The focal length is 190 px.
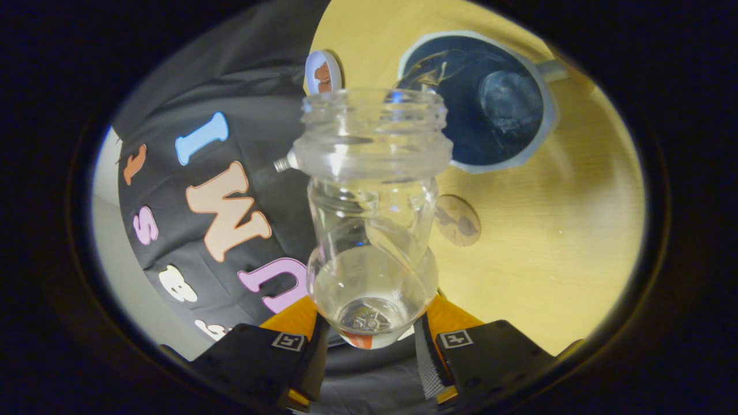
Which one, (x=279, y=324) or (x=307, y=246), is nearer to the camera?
(x=279, y=324)

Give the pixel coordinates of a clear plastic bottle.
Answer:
(372, 230)

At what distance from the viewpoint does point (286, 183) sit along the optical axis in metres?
0.636

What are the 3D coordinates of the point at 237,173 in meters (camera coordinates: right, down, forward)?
(-0.520, -0.180, 0.567)

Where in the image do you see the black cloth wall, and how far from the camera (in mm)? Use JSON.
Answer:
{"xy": [230, 144], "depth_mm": 535}

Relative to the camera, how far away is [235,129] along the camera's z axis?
52.9 cm

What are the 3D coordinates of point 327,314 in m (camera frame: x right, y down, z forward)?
(-0.025, 0.061, 0.086)

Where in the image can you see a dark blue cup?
(490, 109)

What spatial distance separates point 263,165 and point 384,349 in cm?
101.9

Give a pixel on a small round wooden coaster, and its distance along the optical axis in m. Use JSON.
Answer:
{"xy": [458, 219], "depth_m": 0.259}

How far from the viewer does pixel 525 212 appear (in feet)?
0.500

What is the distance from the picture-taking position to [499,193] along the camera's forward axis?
175 mm

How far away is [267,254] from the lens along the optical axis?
635mm

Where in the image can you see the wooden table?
[565,230]

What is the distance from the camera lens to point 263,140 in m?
0.583

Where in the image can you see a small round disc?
(323, 72)

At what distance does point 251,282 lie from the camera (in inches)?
24.11

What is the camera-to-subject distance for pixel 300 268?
68.5 cm

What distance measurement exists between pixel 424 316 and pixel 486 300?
282mm

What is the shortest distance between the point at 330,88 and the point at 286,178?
0.429 meters

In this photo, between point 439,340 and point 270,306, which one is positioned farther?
point 270,306

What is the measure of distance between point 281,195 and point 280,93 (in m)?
0.510

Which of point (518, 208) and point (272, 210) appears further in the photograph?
point (272, 210)
